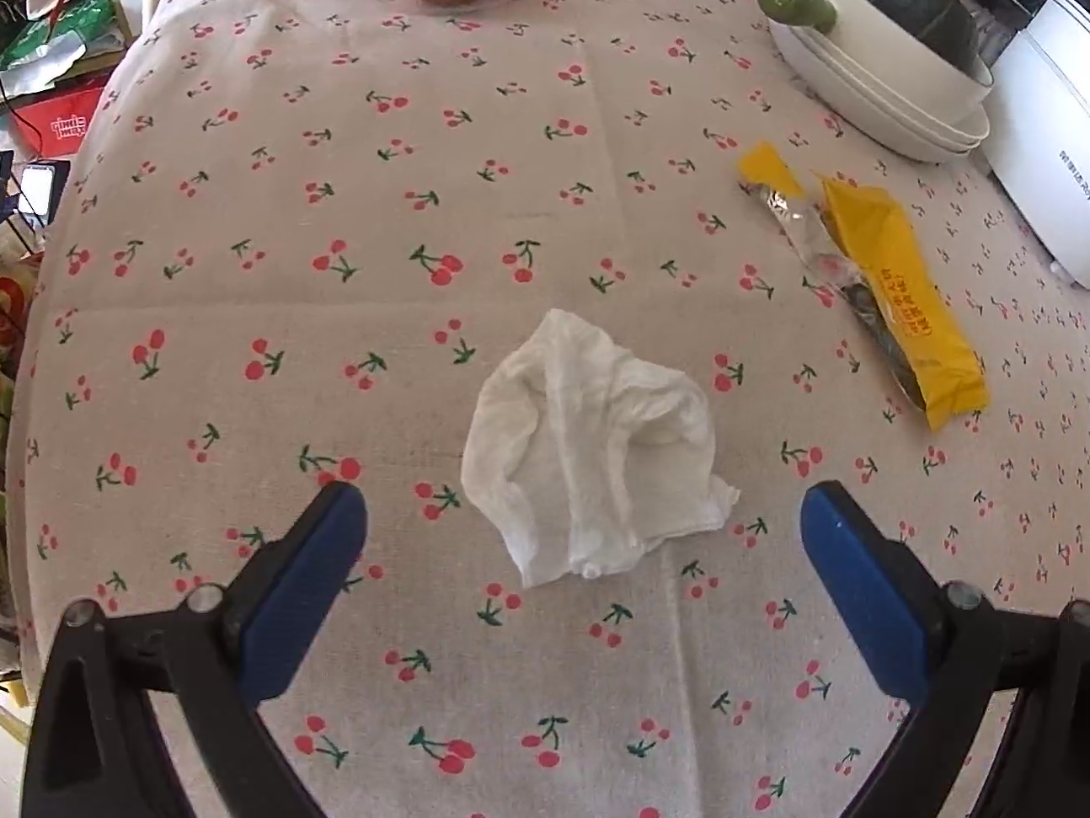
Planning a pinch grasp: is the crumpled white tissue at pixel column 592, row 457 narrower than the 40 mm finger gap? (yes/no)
no
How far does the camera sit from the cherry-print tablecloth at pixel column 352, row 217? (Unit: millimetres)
about 165 mm
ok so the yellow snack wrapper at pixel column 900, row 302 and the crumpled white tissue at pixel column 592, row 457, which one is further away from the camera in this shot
the yellow snack wrapper
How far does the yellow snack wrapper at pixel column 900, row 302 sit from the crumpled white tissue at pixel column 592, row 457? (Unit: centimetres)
about 17.3 cm
